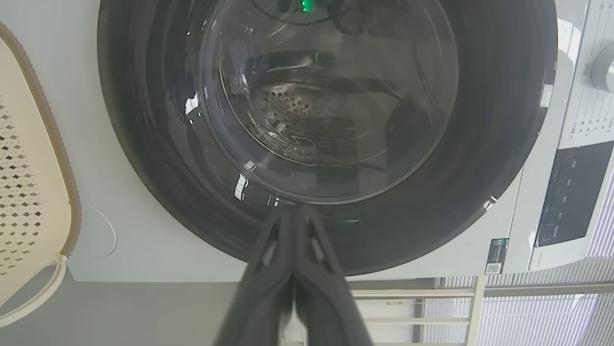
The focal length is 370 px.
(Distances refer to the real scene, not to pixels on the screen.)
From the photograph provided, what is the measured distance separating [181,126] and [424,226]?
0.298 metres

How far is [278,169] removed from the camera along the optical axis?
1.493 feet

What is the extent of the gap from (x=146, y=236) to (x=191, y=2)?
0.327 meters

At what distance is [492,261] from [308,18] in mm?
400

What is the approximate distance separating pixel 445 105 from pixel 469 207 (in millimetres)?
116

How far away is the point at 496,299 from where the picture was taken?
1370 mm

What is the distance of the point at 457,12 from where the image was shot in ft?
1.135

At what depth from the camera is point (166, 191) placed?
16.46 inches

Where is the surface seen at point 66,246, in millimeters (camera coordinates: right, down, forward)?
(-278, 85, 424)

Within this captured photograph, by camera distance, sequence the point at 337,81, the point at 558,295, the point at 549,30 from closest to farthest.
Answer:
the point at 549,30, the point at 337,81, the point at 558,295

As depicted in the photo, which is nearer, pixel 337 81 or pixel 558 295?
pixel 337 81

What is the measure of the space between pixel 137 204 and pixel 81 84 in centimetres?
16.8

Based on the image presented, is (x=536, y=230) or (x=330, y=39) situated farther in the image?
(x=536, y=230)

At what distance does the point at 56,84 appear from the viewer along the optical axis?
0.416 m

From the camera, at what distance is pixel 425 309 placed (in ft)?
4.487

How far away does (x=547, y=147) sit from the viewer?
419mm

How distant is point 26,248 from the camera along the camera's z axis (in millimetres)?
414

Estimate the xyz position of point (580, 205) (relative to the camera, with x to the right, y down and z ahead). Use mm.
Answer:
(348, 42, 464)

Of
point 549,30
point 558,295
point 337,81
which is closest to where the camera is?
point 549,30

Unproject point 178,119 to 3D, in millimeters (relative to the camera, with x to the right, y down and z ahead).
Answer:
(-140, -58, 399)

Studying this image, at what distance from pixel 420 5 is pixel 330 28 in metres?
0.093

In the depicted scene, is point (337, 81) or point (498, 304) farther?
point (498, 304)

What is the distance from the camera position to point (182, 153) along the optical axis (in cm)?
41.2
